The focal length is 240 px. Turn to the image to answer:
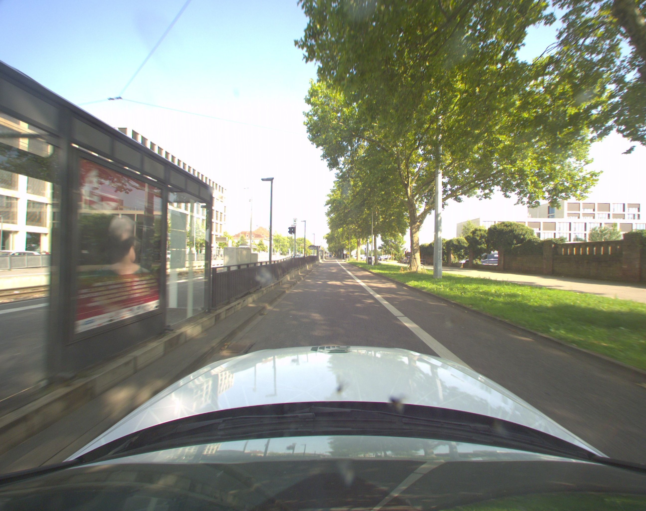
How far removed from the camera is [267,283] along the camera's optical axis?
1022 centimetres

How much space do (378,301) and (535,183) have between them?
16278 mm

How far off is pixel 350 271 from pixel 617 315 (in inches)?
743

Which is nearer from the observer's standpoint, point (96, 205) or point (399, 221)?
point (399, 221)

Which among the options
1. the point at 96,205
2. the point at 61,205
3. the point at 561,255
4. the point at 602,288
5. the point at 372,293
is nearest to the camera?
the point at 372,293

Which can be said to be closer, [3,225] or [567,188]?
[567,188]

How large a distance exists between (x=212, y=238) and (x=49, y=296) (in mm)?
8439

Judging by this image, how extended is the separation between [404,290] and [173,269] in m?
19.1

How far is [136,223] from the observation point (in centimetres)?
4427

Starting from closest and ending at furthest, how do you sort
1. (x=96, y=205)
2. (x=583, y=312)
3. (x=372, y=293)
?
(x=583, y=312) < (x=372, y=293) < (x=96, y=205)

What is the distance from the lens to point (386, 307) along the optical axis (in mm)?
7011

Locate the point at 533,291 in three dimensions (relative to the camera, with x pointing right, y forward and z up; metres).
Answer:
(7.94, 9.33, -1.43)

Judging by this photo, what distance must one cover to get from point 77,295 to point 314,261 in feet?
103

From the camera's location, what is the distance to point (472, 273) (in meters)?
19.2

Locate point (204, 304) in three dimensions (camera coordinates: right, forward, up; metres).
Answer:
(-2.54, 4.99, -1.02)

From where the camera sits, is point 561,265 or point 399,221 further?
point 399,221

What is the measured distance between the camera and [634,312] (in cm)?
579

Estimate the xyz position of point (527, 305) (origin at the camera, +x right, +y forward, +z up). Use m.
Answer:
(5.41, 6.53, -1.36)

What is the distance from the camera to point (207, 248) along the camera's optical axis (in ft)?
16.5

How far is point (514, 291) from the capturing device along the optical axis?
9.14 metres

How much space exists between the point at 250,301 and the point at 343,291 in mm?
4241

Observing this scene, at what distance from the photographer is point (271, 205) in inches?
428

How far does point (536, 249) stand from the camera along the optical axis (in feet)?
61.1
